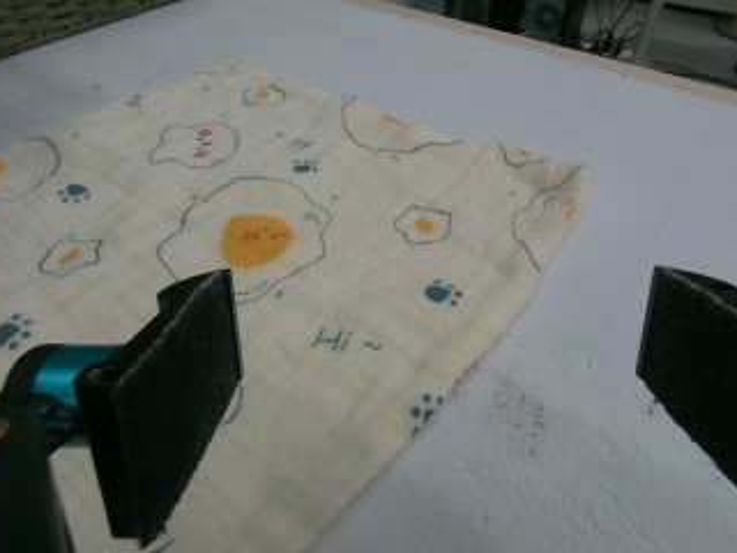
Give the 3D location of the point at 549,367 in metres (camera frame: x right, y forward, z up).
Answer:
(0.068, 0.187, -0.034)

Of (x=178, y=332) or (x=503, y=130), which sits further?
(x=503, y=130)

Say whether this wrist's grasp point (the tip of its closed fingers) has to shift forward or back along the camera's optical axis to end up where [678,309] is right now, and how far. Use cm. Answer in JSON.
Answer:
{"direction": "back", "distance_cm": 2.5}

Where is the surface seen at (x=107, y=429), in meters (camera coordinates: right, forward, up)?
(-0.033, 0.064, -0.019)

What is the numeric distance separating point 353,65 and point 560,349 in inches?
10.94

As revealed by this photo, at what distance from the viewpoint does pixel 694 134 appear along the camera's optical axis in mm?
300

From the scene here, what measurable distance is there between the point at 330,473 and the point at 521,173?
0.192 metres

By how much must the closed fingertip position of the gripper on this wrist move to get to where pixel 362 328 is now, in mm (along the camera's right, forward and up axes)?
(-15, 91, -14)

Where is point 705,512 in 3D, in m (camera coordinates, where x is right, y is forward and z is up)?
(0.103, 0.149, -0.072)

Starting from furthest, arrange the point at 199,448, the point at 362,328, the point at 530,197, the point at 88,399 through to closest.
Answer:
1. the point at 530,197
2. the point at 362,328
3. the point at 199,448
4. the point at 88,399

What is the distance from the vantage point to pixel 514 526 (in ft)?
0.486

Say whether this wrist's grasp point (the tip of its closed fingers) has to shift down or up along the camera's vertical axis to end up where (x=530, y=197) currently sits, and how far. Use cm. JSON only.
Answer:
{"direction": "up", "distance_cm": 4.8}

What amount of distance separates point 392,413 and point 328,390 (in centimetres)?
2.5

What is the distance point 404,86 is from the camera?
35.2cm

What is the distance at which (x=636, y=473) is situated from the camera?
15.8 centimetres

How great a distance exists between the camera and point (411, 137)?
30.4 cm

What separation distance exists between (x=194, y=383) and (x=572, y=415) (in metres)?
0.137

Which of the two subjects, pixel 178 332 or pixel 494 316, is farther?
pixel 494 316

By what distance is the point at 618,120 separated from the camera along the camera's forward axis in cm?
31.2

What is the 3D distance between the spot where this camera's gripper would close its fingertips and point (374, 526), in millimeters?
79

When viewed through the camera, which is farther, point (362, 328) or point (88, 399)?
point (362, 328)

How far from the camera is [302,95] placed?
344 mm

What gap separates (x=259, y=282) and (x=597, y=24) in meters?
2.278

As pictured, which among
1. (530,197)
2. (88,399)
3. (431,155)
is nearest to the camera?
(88,399)

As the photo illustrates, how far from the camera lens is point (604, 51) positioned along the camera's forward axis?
1.835m

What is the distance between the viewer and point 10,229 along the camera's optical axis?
0.827 feet
